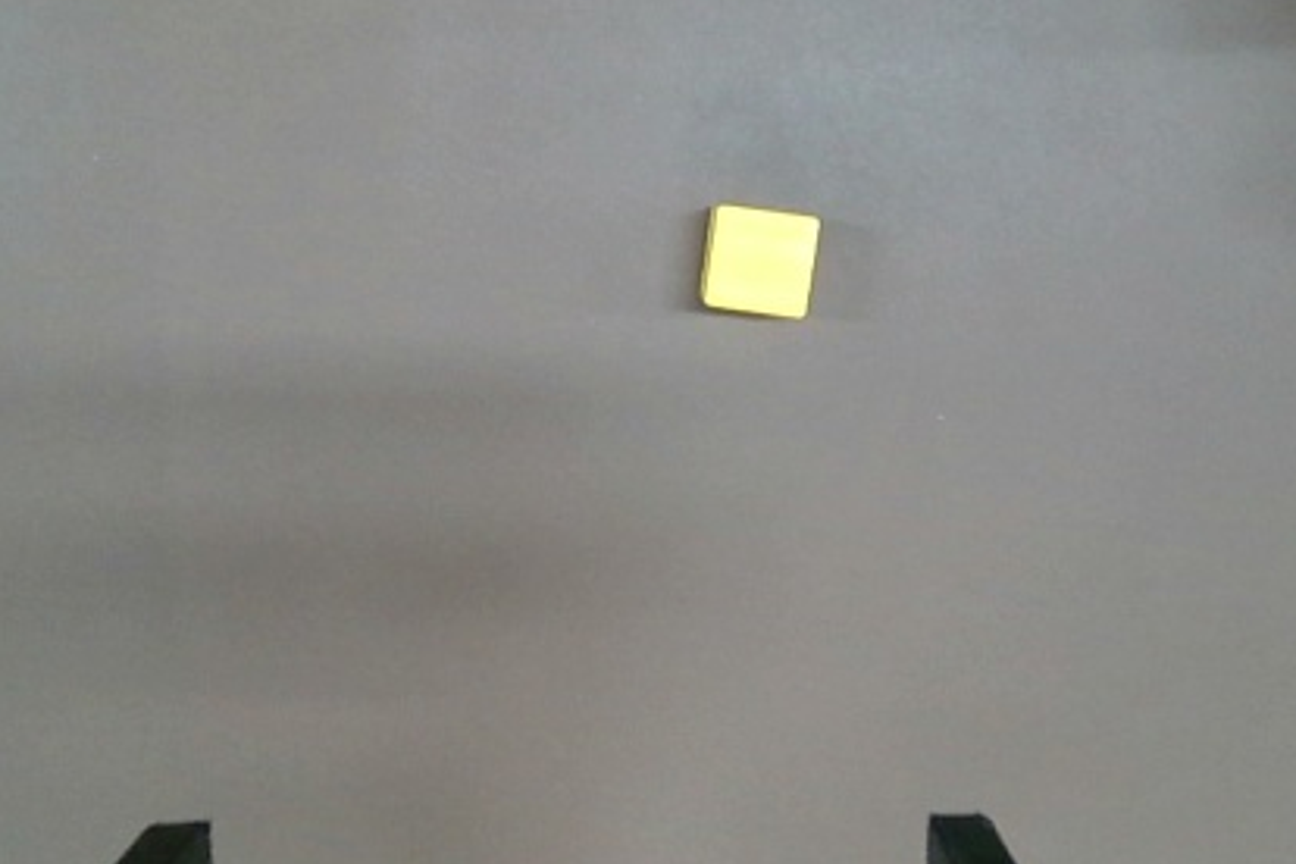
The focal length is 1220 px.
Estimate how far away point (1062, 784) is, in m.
0.680
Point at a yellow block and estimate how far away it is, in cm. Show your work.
Pixel: (759, 252)
Edges: (705, 254), (813, 269)
Size in pixels = sqrt((813 - 705)^2 + (269 - 254)^2) = 109 px
Physical size: about 5.3 cm
Depth = focal length * physical size / size in pixels = 1220 * 5.3 / 109 = 59.3 cm
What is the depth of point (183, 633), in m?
0.665
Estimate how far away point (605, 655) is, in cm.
66.8
